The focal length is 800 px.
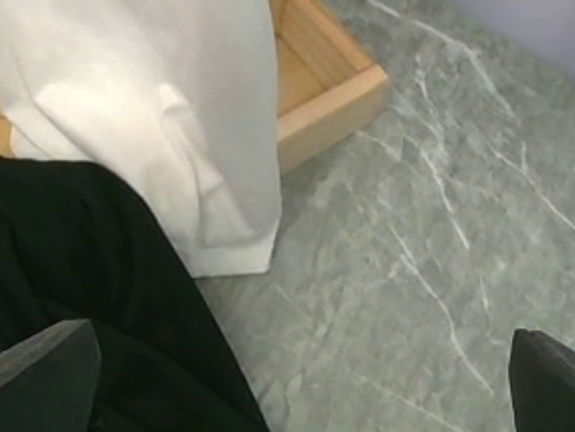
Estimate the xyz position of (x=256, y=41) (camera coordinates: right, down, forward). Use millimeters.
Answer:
(-14, -81, 375)

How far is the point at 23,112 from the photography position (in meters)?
0.49

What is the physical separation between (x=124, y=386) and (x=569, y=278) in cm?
31.7

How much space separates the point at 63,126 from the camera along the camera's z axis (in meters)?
0.48

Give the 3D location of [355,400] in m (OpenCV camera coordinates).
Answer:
(0.043, 0.116, 0.491)

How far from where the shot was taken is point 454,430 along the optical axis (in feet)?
1.61

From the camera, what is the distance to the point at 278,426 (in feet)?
1.56

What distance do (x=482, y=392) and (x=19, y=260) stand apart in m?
0.29

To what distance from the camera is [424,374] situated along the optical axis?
0.51 meters

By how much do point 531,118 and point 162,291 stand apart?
13.15 inches

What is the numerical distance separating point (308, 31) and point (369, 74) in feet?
0.20

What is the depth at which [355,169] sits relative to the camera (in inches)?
22.46

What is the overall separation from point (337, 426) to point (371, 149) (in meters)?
0.21

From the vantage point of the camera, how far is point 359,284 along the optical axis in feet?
1.73

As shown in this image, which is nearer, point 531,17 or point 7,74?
point 7,74

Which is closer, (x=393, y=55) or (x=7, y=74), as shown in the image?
(x=7, y=74)

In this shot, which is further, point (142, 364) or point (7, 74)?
point (7, 74)

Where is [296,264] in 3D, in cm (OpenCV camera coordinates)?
(0.7, 3.3, 52.9)

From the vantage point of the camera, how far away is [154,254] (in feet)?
1.47

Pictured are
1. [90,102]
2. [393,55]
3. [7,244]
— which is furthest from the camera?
[393,55]

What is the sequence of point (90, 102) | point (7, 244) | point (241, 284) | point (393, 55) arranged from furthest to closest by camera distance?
1. point (393, 55)
2. point (241, 284)
3. point (90, 102)
4. point (7, 244)

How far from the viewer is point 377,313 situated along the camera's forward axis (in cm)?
52.1

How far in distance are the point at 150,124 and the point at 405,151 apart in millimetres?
203
